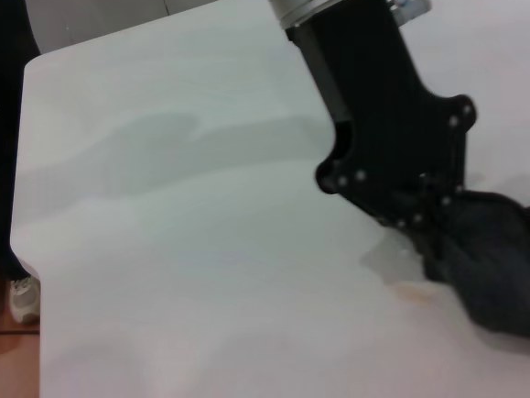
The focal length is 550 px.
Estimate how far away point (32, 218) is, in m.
0.44
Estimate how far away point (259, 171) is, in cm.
43.3
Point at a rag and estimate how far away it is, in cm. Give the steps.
Location: (493, 274)
Endpoints: (477, 192), (477, 323)
Size in the image = 323 − 192 = 131 px
Physical size ≈ 6.6 cm
Depth = focal length × physical size / size in the image = 550 × 6.6 / 131 = 27.7 cm
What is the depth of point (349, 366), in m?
0.29
